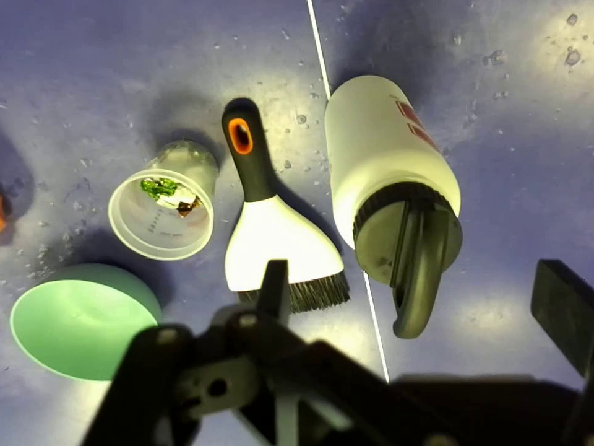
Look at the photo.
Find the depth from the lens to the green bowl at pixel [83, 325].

0.630 meters

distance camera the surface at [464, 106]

0.476 meters

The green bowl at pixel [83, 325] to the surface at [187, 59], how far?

0.389 meters

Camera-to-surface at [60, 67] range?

0.463 meters

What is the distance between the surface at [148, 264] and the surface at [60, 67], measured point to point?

0.246 meters

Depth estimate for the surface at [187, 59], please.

0.457 meters

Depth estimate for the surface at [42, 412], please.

0.748 meters

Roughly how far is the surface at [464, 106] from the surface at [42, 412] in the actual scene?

0.770 meters

